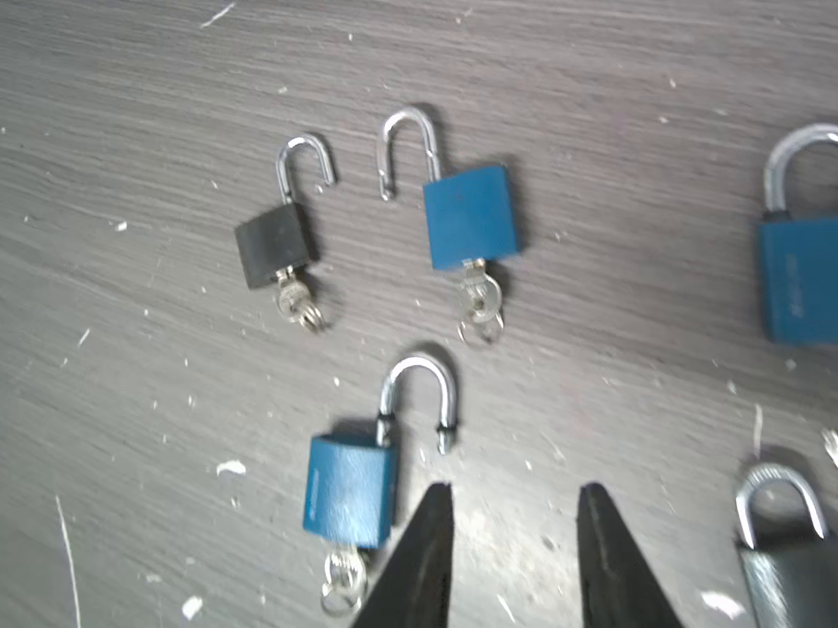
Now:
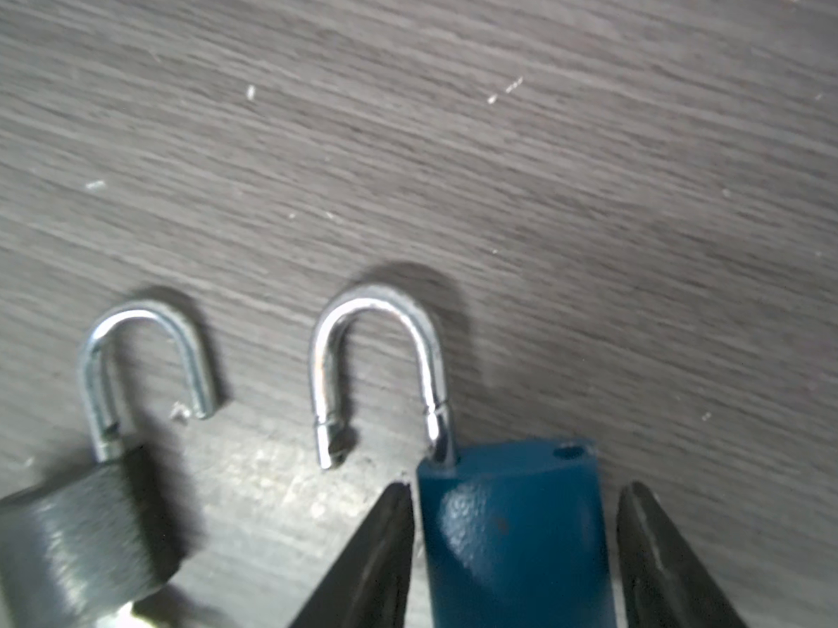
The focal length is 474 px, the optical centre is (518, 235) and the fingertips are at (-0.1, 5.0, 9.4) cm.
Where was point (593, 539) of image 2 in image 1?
[501, 200]
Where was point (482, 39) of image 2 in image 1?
out of view
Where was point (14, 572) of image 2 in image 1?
[246, 256]
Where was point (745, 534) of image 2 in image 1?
[592, 214]
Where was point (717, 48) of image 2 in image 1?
out of view
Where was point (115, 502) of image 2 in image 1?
[289, 220]
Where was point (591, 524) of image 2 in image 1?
[506, 195]
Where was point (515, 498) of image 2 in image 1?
[467, 185]
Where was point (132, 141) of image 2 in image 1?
[299, 67]
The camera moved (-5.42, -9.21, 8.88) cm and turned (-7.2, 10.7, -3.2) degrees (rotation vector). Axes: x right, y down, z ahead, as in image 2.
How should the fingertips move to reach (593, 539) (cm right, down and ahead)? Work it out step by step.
Same point in image 1: (501, 200)
Lens distortion: small
Without the rotation = (501, 200) rotated by (7.2, -10.7, 3.2) degrees = (413, 134)
Disparity in y = 134 - 539 = -405 px
Pixels from centre = 134 - 235 = -101 px
Depth = (focal length * move down - pixels from centre * move ahead) / disparity = (474 * (-9.21) - (-101) * 8.88) / (-405) = (-4365.54 - (-896.88)) / (-405) = -3468.66 / (-405) = 8.6 cm
Right of the camera ≈ 1.4 cm
Down from the camera ≈ 5.2 cm
From the fingertips = (right, down, depth) - fingertips = (1.4, 5.2, 8.6) - (-0.1, 5.0, 9.4) = (1.5, 0.2, -0.8) cm
Between the fingers? yes
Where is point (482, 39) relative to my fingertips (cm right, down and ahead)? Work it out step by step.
Same point in image 1: out of view, so can't triangulate
Depth by eye ≈ 10.6 cm
Right of the camera ≈ -0.8 cm
Down from the camera ≈ -4.1 cm
From the fingertips = (right, down, depth) - fingertips = (-0.8, -4.1, 10.6) - (-0.1, 5.0, 9.4) = (-0.7, -9.1, 1.2) cm
Between the fingers? no
